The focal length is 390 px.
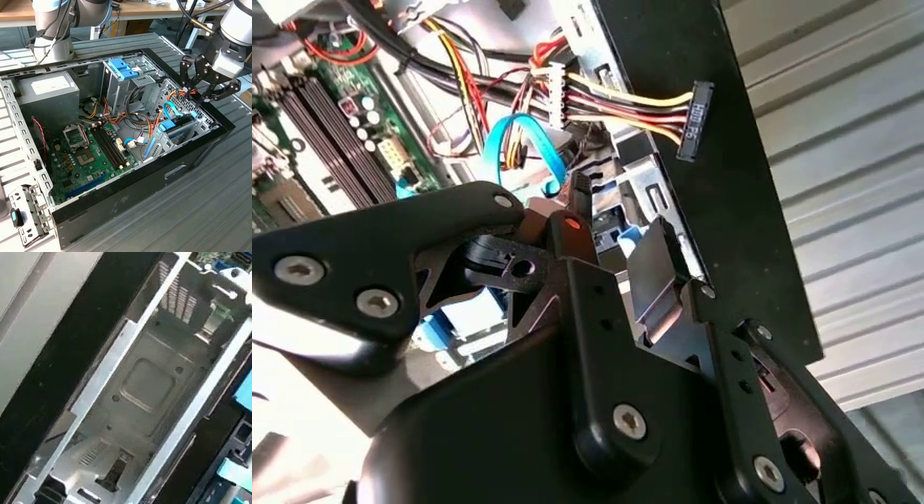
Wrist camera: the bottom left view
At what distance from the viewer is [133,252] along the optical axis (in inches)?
6.20

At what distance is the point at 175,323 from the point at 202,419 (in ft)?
0.53

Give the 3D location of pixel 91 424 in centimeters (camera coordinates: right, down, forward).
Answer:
(-2.8, 3.8, 32.9)

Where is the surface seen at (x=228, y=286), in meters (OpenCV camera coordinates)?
(0.046, -0.041, 0.176)

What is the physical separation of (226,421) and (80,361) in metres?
0.07

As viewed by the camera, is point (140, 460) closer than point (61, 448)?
No

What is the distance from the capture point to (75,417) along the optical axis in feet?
0.55

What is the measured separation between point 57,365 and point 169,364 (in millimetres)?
178

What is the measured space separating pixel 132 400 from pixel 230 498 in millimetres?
162

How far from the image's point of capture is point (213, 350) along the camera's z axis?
1.037ft

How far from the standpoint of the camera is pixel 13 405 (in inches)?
6.31

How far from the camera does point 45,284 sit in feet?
1.12

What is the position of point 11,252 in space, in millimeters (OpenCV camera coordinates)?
(-90, -99, 345)

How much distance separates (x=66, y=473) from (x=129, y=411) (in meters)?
0.14

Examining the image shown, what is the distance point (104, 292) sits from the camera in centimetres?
15.8

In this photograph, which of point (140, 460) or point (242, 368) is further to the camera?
point (140, 460)

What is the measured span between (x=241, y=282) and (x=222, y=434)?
67 millimetres

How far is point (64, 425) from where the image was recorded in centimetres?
16.6

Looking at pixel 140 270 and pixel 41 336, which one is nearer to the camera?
pixel 140 270

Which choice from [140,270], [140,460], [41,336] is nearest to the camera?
[140,270]

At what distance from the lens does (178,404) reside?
12.72 inches

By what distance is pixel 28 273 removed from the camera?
1.128 feet

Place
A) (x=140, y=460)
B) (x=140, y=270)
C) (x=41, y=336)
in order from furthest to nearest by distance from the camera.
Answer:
1. (x=41, y=336)
2. (x=140, y=460)
3. (x=140, y=270)
